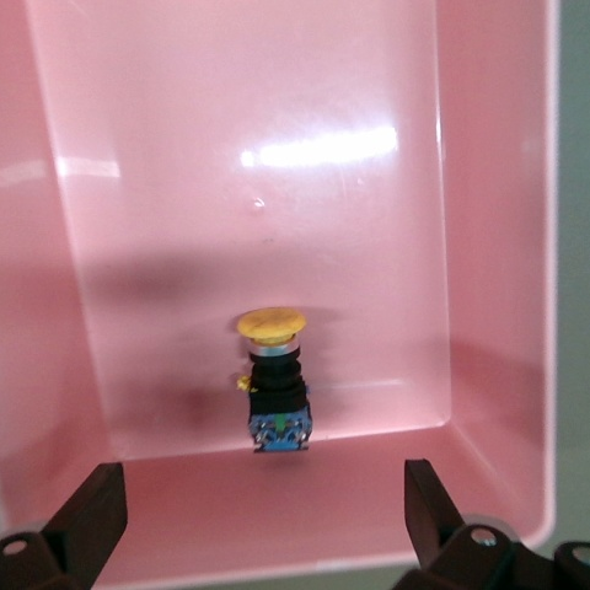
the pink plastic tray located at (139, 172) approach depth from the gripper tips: 12 cm
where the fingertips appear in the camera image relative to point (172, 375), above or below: Below
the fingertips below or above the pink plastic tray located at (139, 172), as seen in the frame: Below
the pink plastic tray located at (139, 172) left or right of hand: Left
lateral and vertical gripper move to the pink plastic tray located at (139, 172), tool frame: 8 cm to the left; 12 cm up
